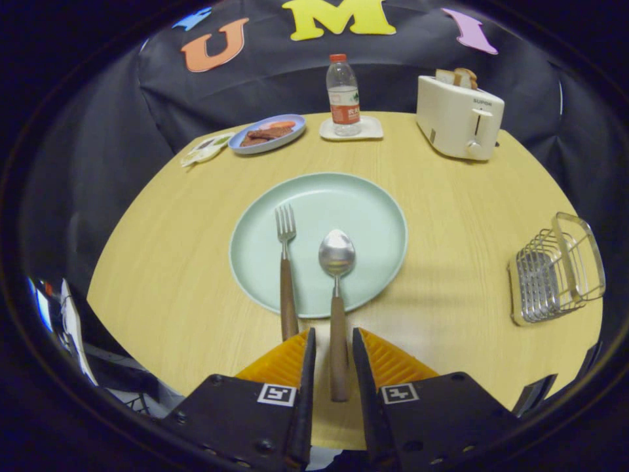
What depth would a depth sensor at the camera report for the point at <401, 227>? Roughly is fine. 22 cm, roughly.
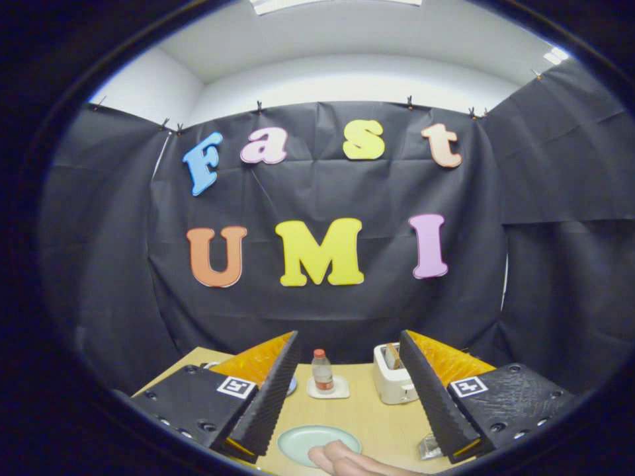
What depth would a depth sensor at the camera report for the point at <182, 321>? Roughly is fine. 86 cm, roughly.
